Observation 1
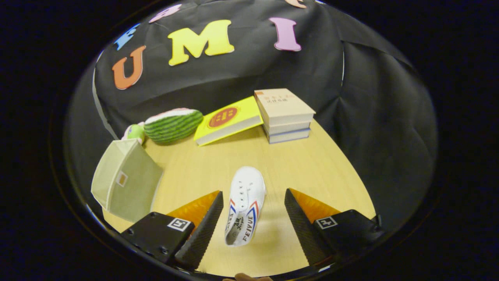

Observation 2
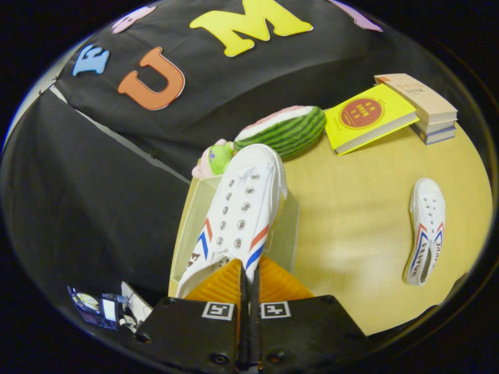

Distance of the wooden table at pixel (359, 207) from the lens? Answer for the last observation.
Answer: 0.308 metres
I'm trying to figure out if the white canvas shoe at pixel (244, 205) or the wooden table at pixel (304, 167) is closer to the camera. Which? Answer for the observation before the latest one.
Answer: the white canvas shoe
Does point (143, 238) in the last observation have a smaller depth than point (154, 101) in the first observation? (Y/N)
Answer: N
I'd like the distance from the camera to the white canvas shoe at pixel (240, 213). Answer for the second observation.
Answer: 0.148 metres
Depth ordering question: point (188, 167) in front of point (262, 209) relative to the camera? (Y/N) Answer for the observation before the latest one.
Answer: N
